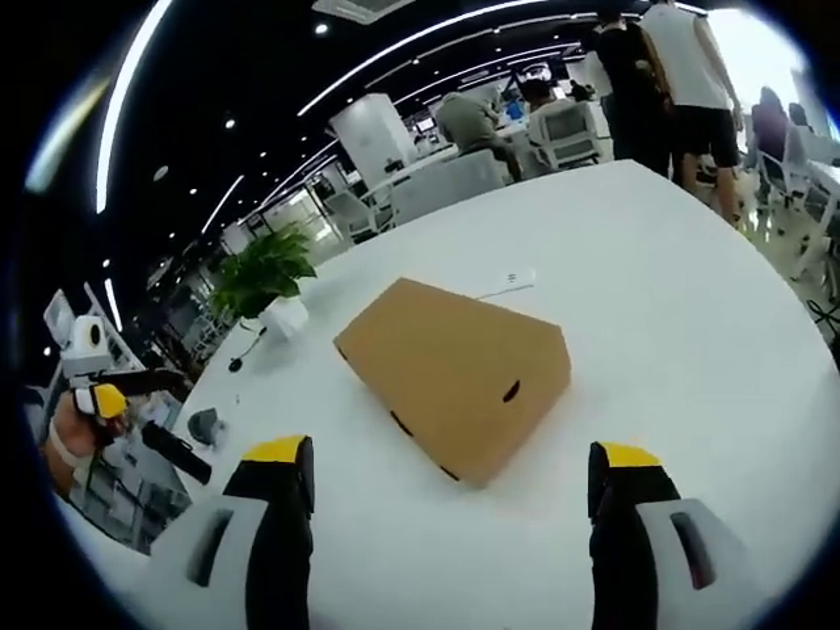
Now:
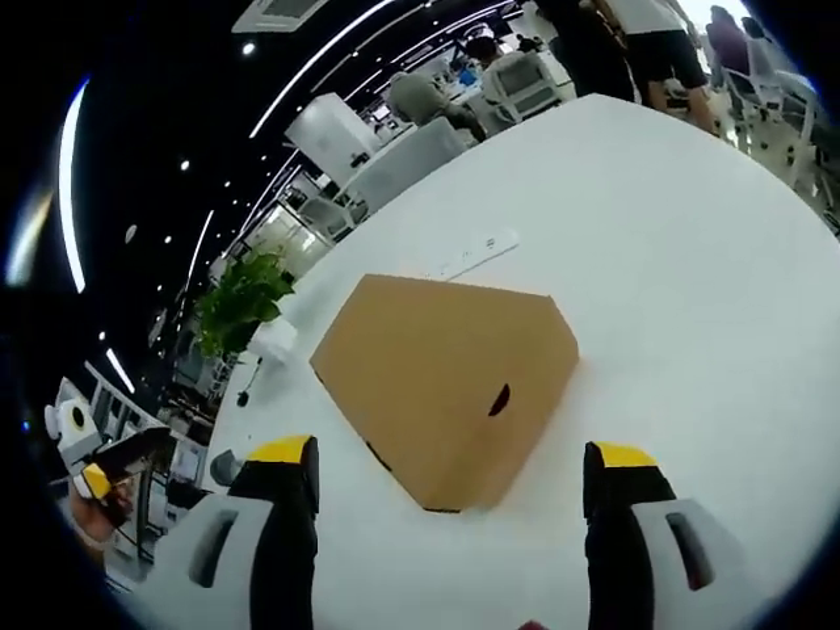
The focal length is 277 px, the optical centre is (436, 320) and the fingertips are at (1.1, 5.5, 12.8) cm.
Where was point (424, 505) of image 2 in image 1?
[440, 465]
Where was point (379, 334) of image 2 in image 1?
[410, 329]
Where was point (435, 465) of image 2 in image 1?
[450, 434]
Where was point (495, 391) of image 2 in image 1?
[507, 384]
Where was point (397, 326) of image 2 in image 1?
[428, 326]
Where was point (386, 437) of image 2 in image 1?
[410, 410]
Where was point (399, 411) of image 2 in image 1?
[423, 391]
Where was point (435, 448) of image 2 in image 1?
[451, 422]
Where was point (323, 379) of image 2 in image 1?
[347, 357]
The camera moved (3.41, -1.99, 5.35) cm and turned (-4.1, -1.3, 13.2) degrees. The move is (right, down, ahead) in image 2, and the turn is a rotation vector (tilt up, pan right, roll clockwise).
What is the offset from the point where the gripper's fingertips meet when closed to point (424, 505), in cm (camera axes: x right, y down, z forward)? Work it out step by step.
Match in image 1: (440, 465)
Lens distortion: too large to triangulate
Depth by eye ~ 13.5 cm
Right of the camera ~ -0.7 cm
Down from the camera ~ 10.9 cm
From the fingertips = (right, down, depth) - fingertips = (-0.7, 10.9, 13.5) - (1.1, 5.5, 12.8) = (-1.8, 5.4, 0.7) cm
Would closing now pinch that exact spot? no
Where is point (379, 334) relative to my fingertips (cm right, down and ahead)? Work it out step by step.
Match in image 1: (410, 329)
Lens distortion: small
Corrected for the turn = (410, 329) rotated by (4.1, 1.3, -13.2) degrees = (417, 314)
Shift in x = 417 - 379 = 38 px
Pixels from centre = 417 - 436 = -19 px
Depth = (focal length * move right - pixels from centre * move ahead) / shift = (277 * 3.41 - (-19) * 5.35) / 38 = (944.57 - (-101.65)) / 38 = 1046.22 / 38 = 27.5 cm
Right of the camera = (x - centre x) * depth / focal length = (379 - 436) * 27.5 / 277 = -5.7 cm
Down from the camera = (y - centre y) * depth / focal length = (334 - 320) * 27.5 / 277 = 1.4 cm
From the fingertips = (right, down, depth) - fingertips = (-5.7, 1.4, 27.5) - (1.1, 5.5, 12.8) = (-6.8, -4.1, 14.7) cm
Would closing now pinch that exact spot? no
